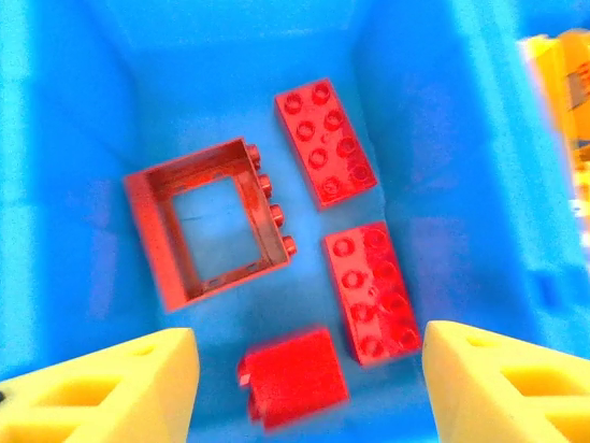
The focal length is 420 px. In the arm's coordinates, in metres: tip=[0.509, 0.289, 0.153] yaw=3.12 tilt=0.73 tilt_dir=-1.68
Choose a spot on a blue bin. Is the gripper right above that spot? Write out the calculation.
Blue bin: at (77, 142)
Spot straight below the gripper: (290, 324)
Error right in the picture ~ -0.077 m
Error up in the picture ~ 0.064 m
Picture right, in the arm's axes = (cos(yaw), sin(yaw)) = (cos(3.12), sin(3.12)) = (-1.000, 0.022)
Picture up, in the arm's axes = (-sin(yaw), cos(yaw)) = (-0.022, -1.000)
Move = error right * picture right + error up * picture up = -0.077 * (-1.000, 0.022) + 0.064 * (-0.022, -1.000) = (0.076, -0.066) m
Target = tip + move = (0.509, 0.289) + (0.076, -0.066) = (0.585, 0.223) m
Length of the move = sqrt(0.076**2 + (-0.066)**2) = 0.101 m
Lined up (within 0.02 m)? 0.101 >= 0.02, so no
